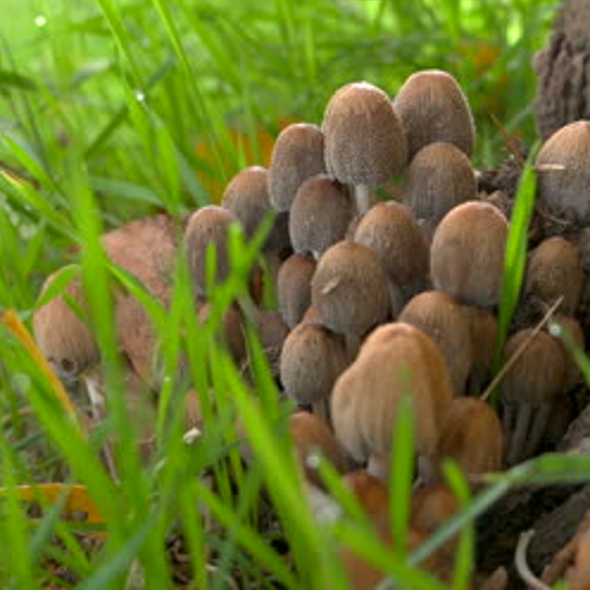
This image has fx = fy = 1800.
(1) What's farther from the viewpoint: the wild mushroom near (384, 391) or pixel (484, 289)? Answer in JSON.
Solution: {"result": "pixel (484, 289)"}
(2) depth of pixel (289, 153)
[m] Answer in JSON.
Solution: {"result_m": 0.451}
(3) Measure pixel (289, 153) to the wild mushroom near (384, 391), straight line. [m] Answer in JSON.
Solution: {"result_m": 0.122}
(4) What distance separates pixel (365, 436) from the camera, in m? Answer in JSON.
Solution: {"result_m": 0.351}
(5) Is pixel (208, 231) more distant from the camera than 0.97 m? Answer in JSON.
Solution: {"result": false}
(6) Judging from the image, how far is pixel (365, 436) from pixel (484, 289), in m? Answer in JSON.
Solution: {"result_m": 0.062}
